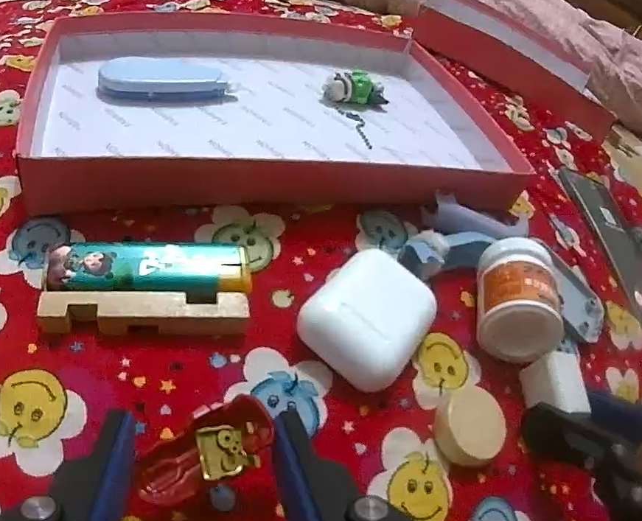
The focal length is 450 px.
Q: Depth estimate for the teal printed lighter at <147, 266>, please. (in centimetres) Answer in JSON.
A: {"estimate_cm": 15.8}
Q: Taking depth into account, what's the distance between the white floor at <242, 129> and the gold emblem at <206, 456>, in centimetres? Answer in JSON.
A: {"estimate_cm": 18.8}
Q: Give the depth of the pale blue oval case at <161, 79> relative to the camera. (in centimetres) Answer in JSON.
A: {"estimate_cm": 23.6}
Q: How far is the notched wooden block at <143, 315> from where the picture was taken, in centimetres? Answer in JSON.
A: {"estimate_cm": 14.5}
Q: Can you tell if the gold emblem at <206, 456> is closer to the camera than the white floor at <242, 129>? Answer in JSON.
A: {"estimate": true}
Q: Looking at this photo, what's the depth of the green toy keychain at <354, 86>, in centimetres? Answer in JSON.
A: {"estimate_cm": 28.8}
